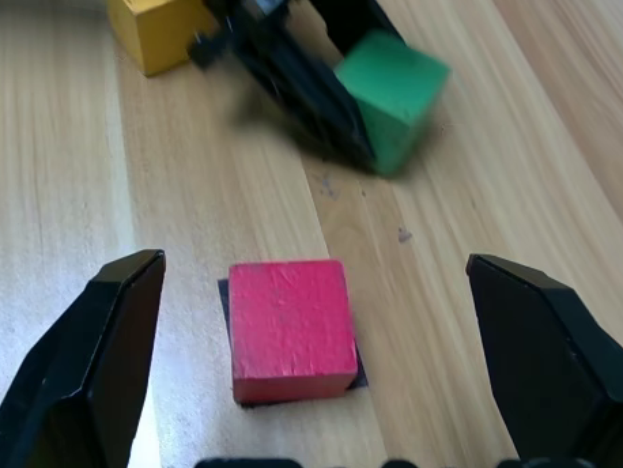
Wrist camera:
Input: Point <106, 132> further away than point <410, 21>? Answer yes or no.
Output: no
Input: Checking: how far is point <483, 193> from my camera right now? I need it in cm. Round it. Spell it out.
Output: twenty-six centimetres
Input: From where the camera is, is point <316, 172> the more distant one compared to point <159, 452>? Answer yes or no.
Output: yes
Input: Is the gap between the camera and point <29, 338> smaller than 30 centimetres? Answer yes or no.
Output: yes
